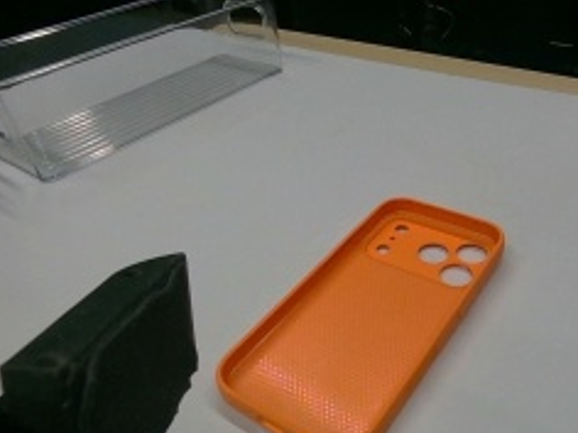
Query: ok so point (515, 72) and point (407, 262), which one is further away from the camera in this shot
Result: point (515, 72)
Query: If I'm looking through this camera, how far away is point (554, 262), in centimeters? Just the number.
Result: 26.1
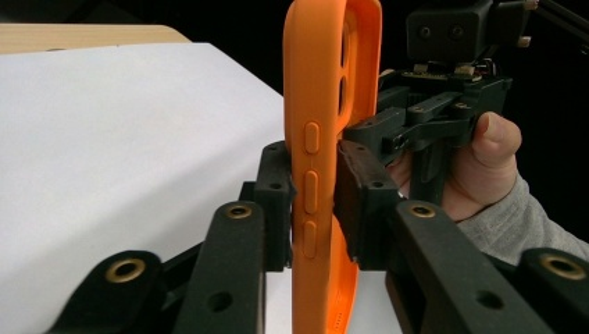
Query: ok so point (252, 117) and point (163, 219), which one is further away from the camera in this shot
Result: point (252, 117)
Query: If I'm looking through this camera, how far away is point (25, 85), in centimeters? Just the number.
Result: 29.4
